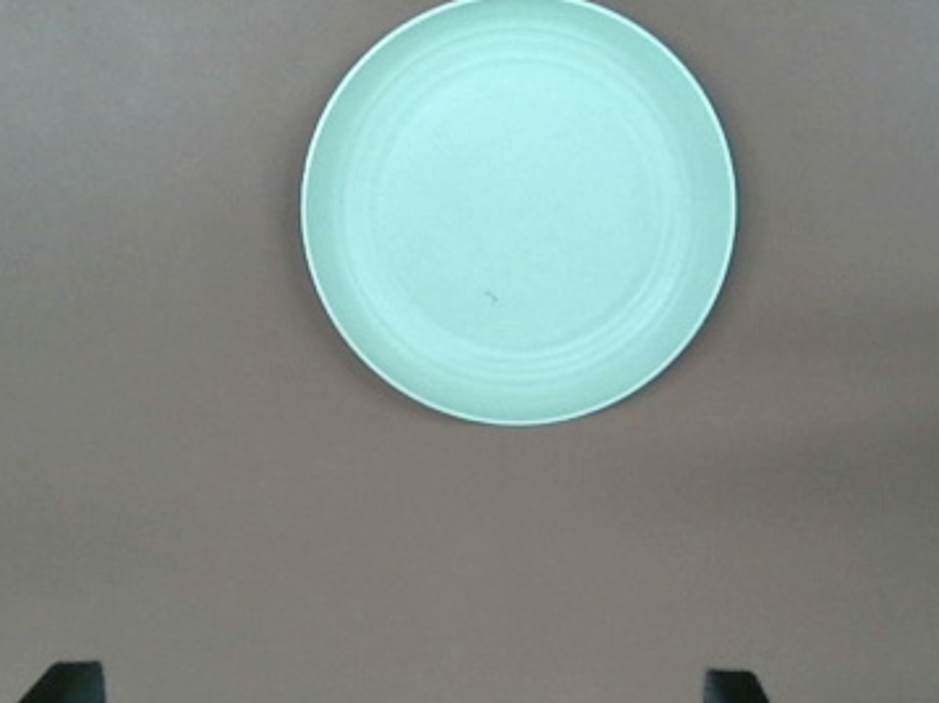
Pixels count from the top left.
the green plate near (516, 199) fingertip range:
15.8in
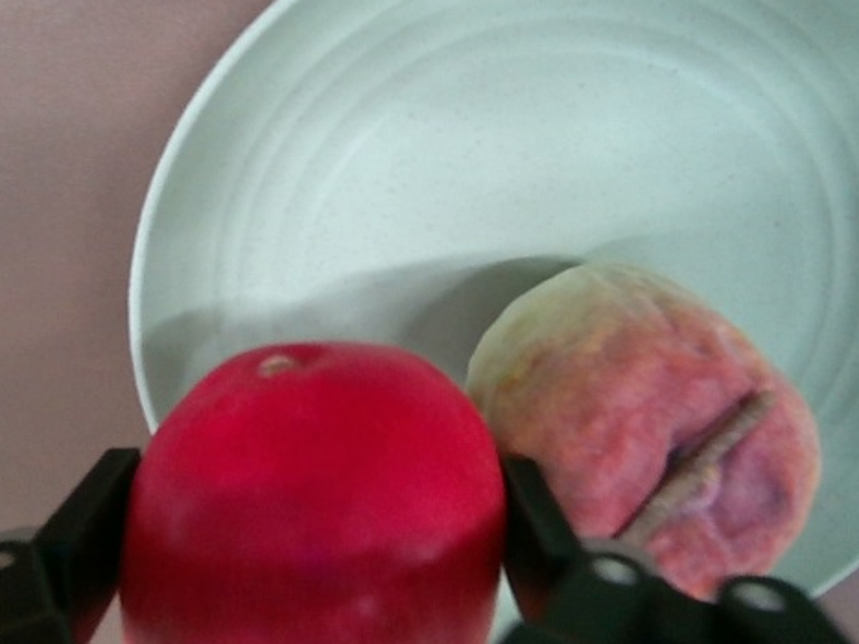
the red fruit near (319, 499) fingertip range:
1.8in
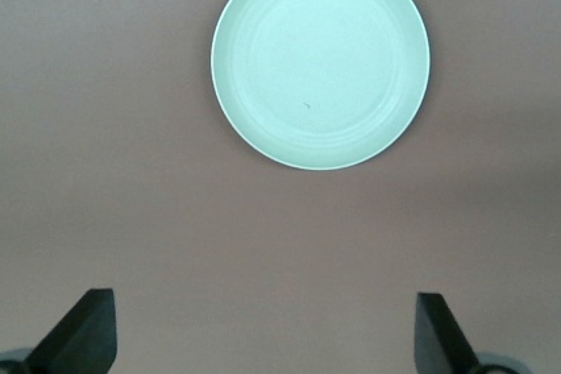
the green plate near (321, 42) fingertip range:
15.9in
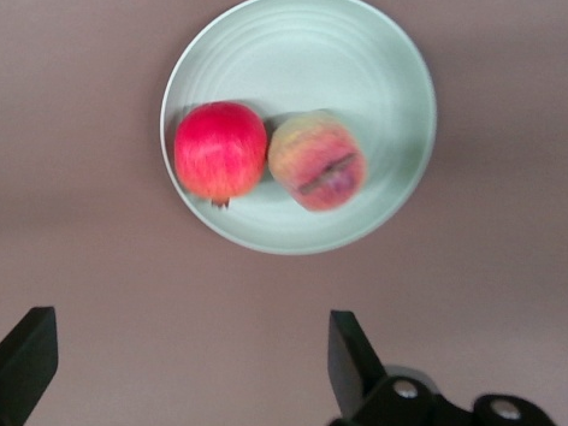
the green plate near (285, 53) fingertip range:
10.7in
